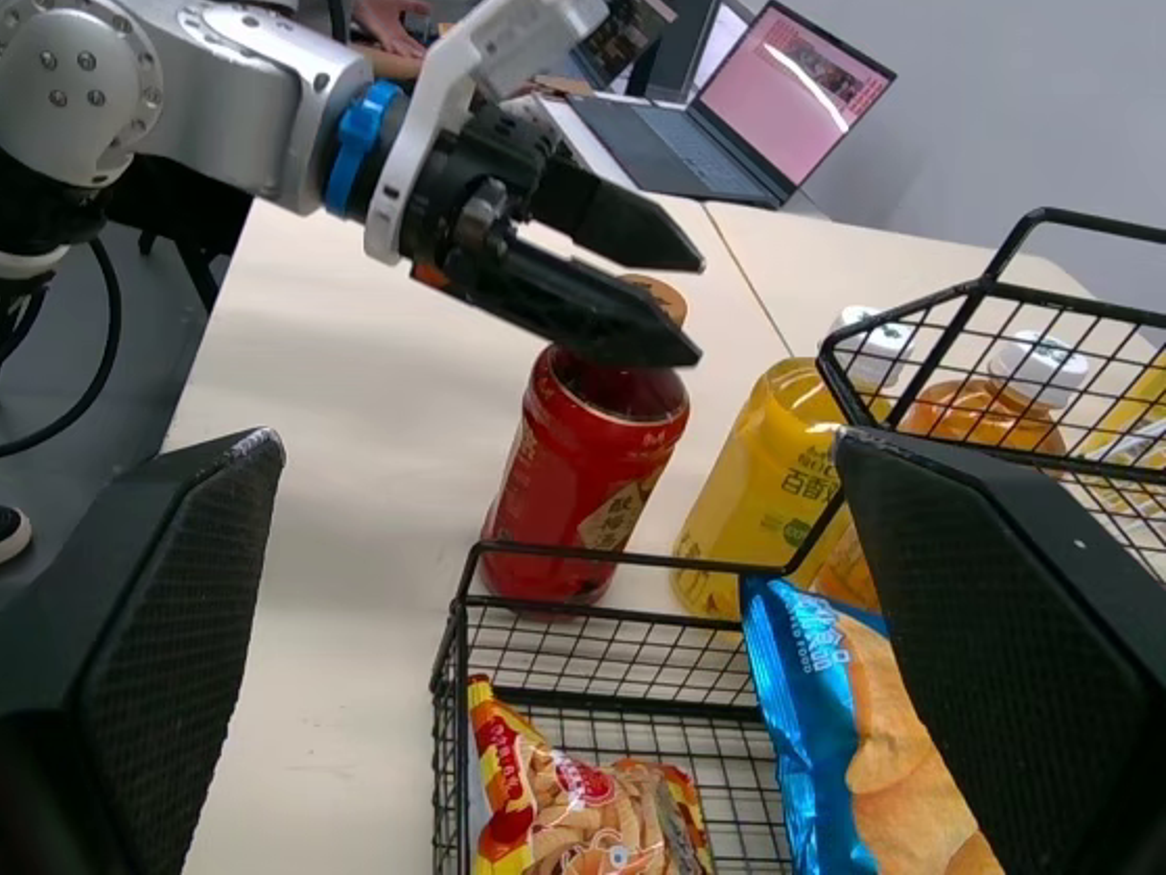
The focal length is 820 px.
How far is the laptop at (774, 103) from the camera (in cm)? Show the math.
Real span ~ 34.5 cm
Opposite edges: (629, 175), (866, 59)
Span in pixels = sqrt((866 - 629)**2 + (175 - 59)**2) = 264 px
Distance = focal length * real span / span in pixels = 820 * 34.5 / 264 = 107.2 cm
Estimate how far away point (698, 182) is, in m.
1.05
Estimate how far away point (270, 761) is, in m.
0.30
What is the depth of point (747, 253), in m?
0.68
